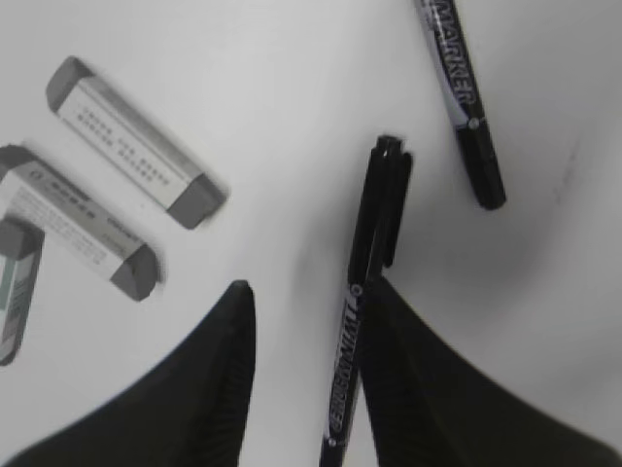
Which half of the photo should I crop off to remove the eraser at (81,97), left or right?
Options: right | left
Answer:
left
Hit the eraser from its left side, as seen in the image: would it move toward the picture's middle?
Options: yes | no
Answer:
yes
